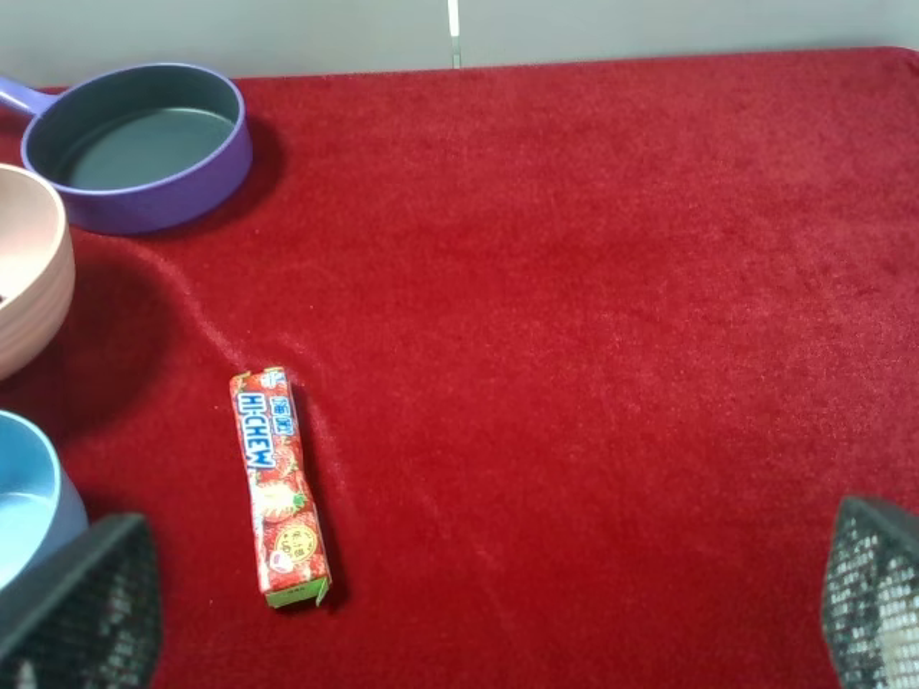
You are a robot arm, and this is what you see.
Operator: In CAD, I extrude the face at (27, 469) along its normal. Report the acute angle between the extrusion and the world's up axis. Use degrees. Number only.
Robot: 79
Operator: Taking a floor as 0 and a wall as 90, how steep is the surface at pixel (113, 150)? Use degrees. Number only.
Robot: 1
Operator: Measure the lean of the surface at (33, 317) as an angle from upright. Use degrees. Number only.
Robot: 15
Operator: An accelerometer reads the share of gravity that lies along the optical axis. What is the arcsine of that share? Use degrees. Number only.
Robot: 49
